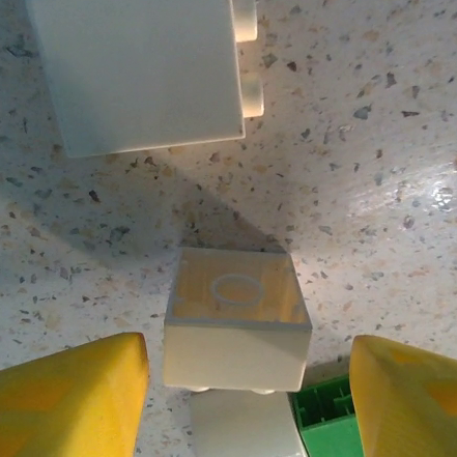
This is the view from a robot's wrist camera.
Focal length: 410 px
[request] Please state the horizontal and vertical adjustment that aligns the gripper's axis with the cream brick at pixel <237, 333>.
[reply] left: 2 mm, up: 11 mm
